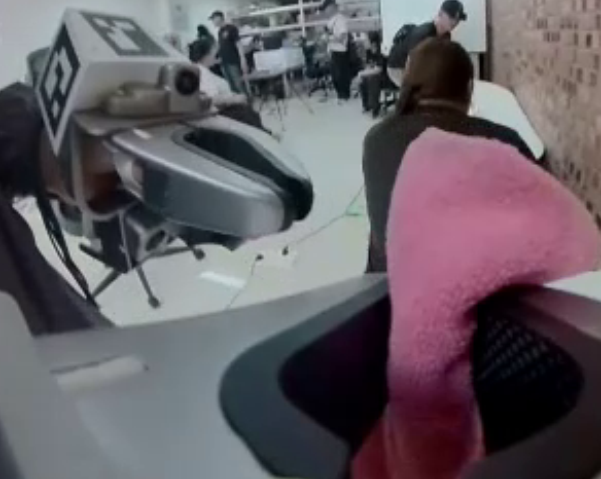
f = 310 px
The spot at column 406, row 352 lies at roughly 10.0 centimeters from the camera.
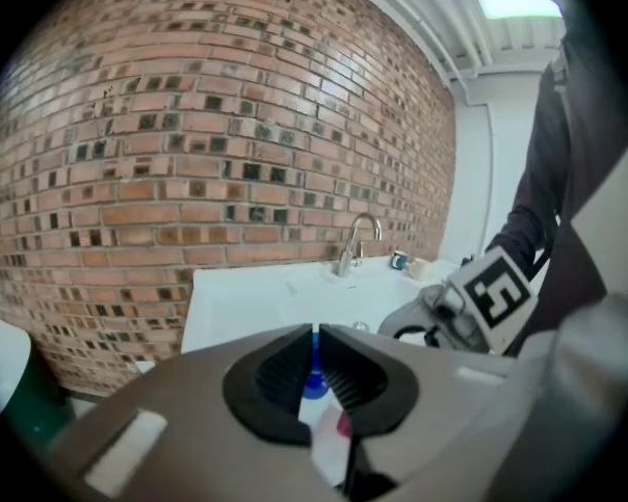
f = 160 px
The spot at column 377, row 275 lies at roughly 68.6 centimeters from the camera.
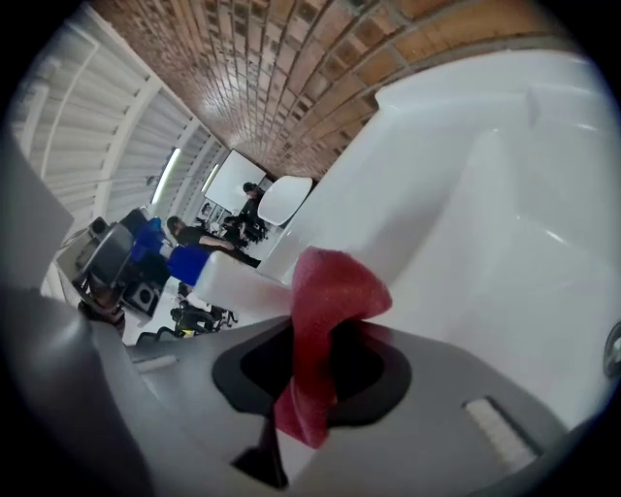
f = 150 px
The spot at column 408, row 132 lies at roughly 16.8 centimeters from the camera.
